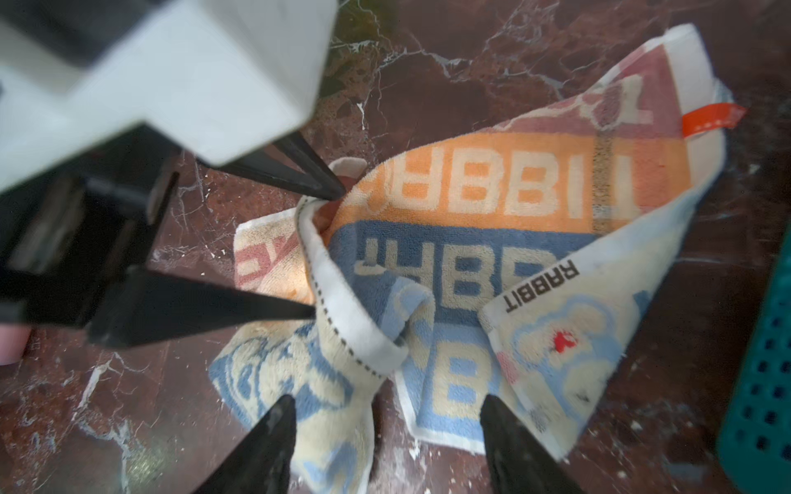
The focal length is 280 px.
**how far from the towel at pixel <487, 263> are the gripper tips right now
Give it in mm. Number only.**
124

